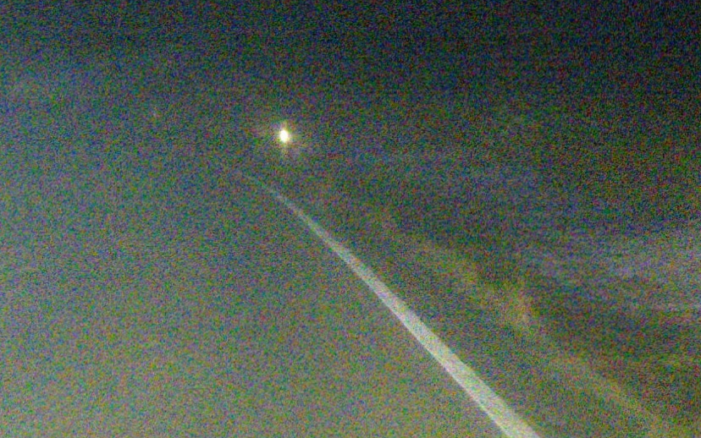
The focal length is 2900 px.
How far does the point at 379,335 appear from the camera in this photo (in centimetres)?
1931

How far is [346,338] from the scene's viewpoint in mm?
18392

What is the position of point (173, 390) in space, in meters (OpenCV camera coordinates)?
(-0.94, 0.90, 15.35)

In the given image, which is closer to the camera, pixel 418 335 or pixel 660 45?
pixel 418 335

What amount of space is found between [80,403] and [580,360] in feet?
8.46

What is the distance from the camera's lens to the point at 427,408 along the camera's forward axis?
14440mm

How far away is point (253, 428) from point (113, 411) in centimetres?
75

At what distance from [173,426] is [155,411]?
132 mm

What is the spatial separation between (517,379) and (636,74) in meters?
29.0

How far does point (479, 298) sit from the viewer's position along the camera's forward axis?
2032 cm

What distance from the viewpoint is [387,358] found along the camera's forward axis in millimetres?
17307

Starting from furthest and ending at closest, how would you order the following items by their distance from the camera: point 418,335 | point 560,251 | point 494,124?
point 494,124 → point 560,251 → point 418,335

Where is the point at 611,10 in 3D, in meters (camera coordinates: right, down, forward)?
(4.81, -3.82, 53.75)

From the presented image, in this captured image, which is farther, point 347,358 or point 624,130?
point 624,130

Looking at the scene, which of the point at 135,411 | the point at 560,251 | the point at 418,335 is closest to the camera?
the point at 135,411

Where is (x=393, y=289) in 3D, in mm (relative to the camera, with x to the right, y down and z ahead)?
(336, 560, 23155)

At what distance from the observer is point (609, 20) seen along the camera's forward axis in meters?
53.1

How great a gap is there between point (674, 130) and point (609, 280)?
59.9ft

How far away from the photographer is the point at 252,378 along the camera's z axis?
15978 mm

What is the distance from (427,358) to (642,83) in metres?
27.2

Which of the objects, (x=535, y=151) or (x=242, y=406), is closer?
(x=242, y=406)

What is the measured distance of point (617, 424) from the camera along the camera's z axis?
1296 centimetres

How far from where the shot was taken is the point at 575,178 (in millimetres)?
49237
